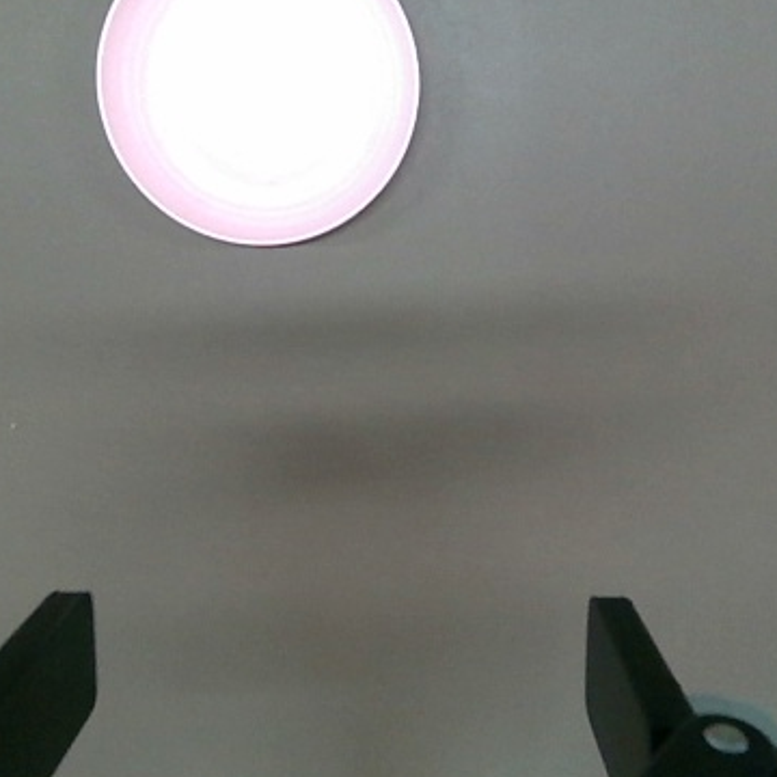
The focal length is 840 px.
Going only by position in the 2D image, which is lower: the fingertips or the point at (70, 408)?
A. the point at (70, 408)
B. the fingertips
B.
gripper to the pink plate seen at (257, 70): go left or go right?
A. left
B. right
A.
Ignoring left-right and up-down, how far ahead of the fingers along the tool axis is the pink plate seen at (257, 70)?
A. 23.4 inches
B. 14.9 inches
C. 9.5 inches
B.
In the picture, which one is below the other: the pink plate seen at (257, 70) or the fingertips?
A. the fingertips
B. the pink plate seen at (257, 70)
A.
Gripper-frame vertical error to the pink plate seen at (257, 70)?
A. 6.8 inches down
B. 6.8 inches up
B.
